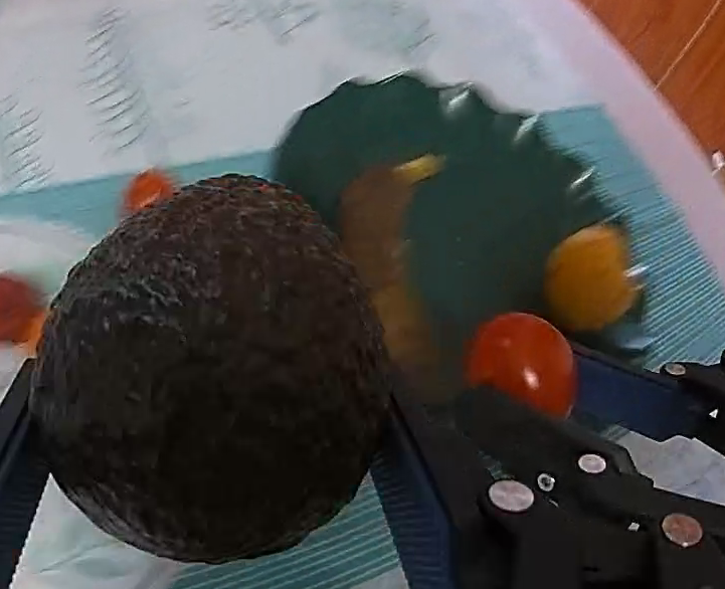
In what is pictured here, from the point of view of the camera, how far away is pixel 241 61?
37.2 centimetres

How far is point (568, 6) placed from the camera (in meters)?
0.581

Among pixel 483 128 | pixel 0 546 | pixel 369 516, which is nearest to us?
pixel 0 546

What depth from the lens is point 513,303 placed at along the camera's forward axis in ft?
1.115

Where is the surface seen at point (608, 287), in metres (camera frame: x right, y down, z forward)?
(0.136, 0.000, 0.321)

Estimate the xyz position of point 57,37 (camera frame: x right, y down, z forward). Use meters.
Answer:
(-0.187, -0.162, 0.330)

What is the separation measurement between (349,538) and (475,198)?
20.9 cm

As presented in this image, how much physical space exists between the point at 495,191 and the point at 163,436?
12.96 inches

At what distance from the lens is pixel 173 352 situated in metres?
0.079

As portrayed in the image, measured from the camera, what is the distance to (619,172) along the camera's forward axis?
1.506 feet

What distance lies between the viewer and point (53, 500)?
0.717ft

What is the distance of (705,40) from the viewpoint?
1.541 m

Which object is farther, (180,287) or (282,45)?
(282,45)

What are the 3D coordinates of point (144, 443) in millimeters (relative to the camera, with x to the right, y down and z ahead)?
(-28, 21, 78)

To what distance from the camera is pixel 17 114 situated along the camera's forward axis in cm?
29.3

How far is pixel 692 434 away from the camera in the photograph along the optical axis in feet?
0.539

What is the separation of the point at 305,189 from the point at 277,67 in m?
0.115

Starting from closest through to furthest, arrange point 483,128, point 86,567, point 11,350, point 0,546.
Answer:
point 0,546
point 86,567
point 11,350
point 483,128

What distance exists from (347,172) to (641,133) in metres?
0.318

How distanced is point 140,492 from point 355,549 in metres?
0.198

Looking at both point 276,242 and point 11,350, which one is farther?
point 11,350

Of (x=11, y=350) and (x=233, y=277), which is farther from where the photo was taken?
(x=11, y=350)

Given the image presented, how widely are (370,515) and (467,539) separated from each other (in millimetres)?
200
